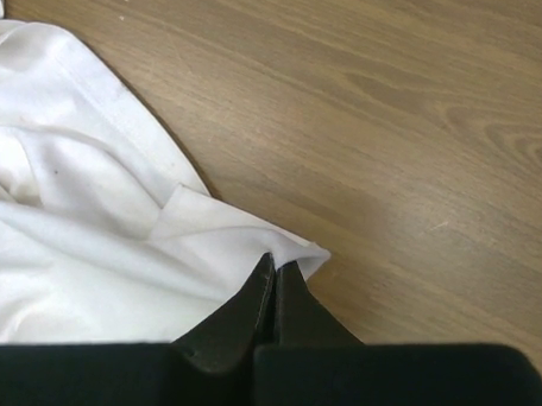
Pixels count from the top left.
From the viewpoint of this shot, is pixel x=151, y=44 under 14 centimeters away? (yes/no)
no
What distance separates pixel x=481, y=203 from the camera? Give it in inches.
around 9.5 inches
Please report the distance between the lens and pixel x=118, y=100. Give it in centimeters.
around 27.3 centimeters
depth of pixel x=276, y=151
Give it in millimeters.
around 264 millimeters
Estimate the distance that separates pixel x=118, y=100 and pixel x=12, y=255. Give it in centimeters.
around 10.1 centimeters
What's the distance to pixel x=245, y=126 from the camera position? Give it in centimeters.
around 26.8 centimeters
